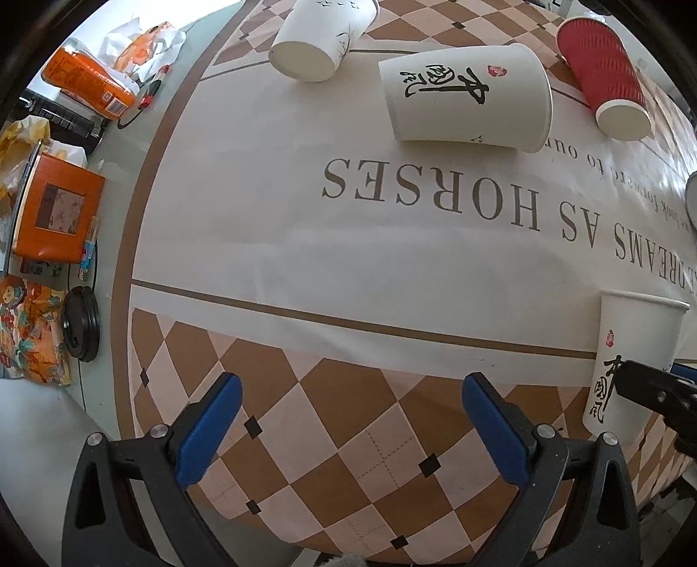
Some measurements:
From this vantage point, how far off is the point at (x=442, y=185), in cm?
15.0 cm.

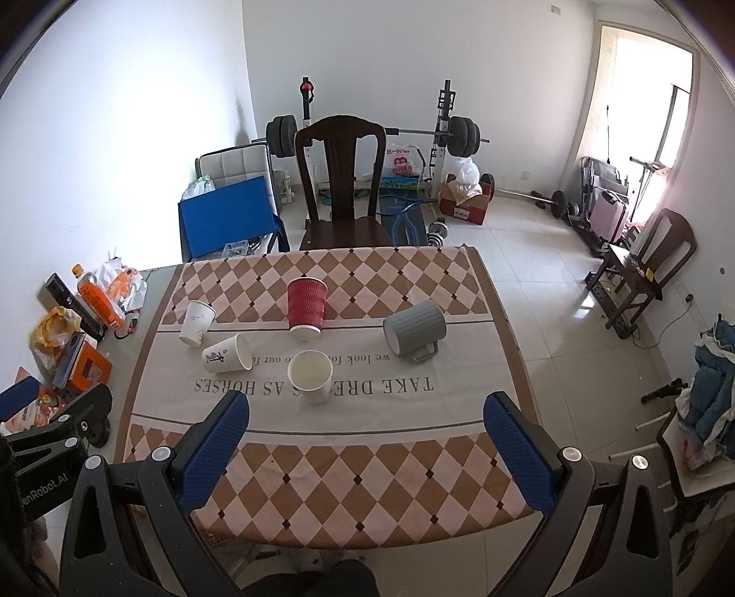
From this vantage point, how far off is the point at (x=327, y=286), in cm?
69.1 cm.

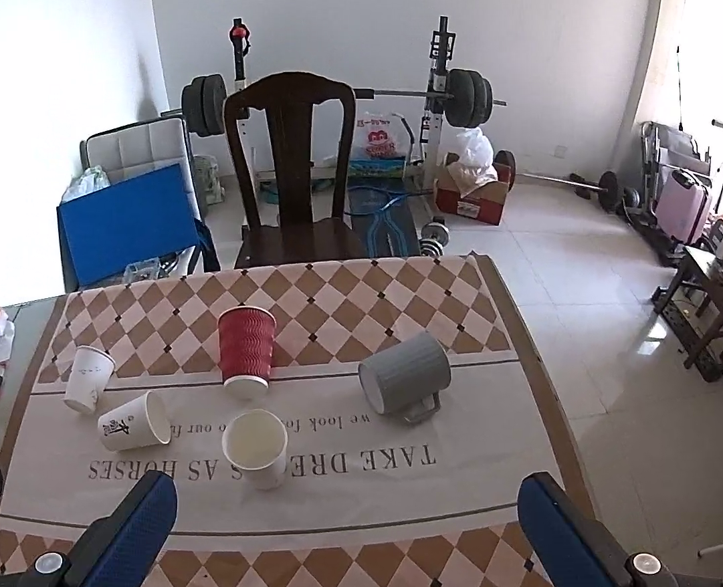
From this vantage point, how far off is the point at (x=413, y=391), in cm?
52.4 cm.

